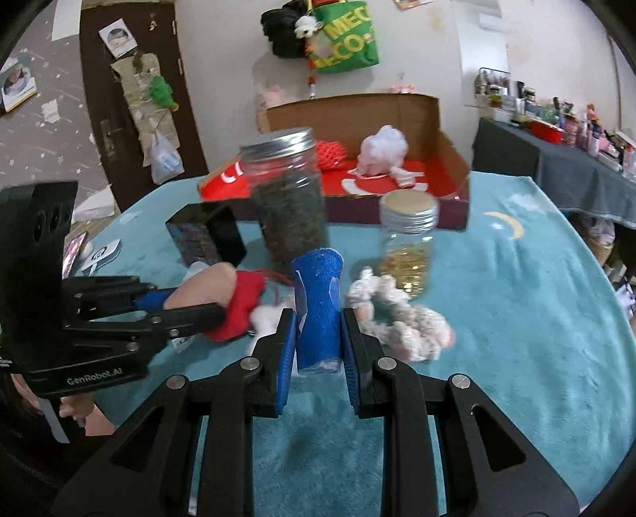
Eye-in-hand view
Measured from the camera, pixel (483, 243) is 22.1 centimeters away.
In this photo, of pixel (466, 129) and pixel (421, 60), the more distant one is pixel (466, 129).
The distance between the lens and pixel (402, 259) is 16.5 centimeters.
Between pixel (267, 331) and pixel (134, 208), the distance is 61.5 centimeters.
